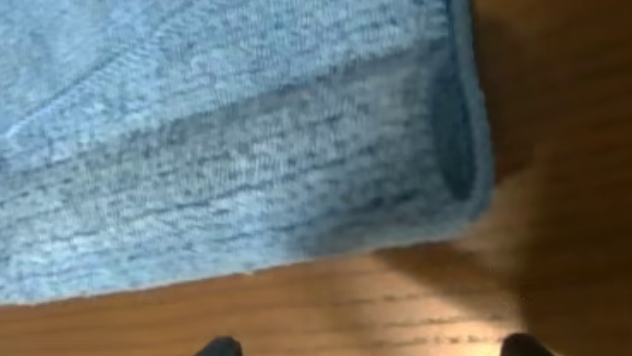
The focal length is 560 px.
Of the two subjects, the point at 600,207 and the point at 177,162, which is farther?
the point at 177,162

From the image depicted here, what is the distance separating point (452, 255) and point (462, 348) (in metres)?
0.02

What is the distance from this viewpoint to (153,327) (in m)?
0.16

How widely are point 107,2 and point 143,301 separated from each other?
0.267 ft

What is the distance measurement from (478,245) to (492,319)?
0.047ft

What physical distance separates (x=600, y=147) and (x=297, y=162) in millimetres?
59

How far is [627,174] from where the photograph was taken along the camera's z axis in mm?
86

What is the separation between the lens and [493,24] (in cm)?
9.6

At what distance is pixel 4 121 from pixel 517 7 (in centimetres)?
15.5

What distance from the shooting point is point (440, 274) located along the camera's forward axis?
108 millimetres

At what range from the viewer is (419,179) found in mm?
103

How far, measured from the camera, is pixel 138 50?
14.5 cm

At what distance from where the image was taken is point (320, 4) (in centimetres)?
11.4

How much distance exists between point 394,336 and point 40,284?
0.12 meters

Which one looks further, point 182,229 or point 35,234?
point 35,234

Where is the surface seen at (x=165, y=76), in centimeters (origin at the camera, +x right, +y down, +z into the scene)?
(-3.7, -2.5, 14.1)

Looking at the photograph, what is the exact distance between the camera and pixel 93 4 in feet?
0.49

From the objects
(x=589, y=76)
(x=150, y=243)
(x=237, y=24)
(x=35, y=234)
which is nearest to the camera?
(x=589, y=76)

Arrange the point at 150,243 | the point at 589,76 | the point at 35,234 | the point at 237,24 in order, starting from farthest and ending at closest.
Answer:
1. the point at 35,234
2. the point at 150,243
3. the point at 237,24
4. the point at 589,76

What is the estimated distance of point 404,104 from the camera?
0.10 metres

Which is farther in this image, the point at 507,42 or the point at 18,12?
the point at 18,12

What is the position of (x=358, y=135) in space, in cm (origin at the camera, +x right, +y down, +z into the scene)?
(0.9, -0.8, 11.0)

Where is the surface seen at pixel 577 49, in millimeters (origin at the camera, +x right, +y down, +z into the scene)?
(43, -21, 88)
